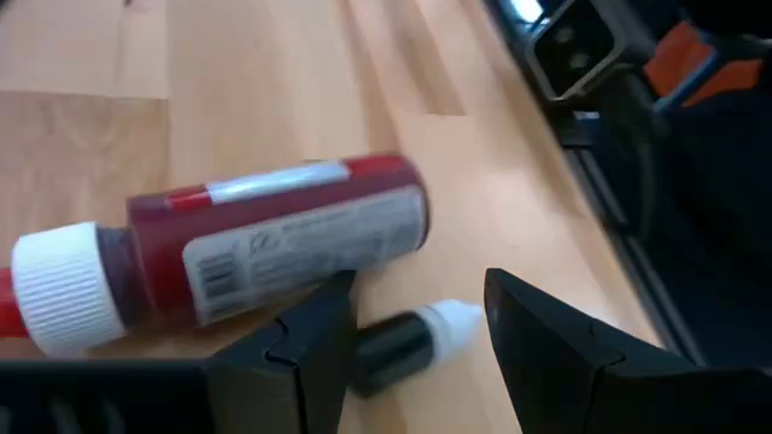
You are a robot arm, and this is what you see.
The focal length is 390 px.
In the wrist camera image, does the larger red bottle at (x=252, y=241) need to be moved right or left to be at the tiny dark dropper at (x=410, y=340)?
(1) right
(2) left
Answer:
(1) right
Considering only the image's vertical axis, to reach the larger red bottle at (x=252, y=241), which way does the tiny dark dropper at (x=410, y=340) need to move?
(1) up
(2) down
Answer:
(1) up
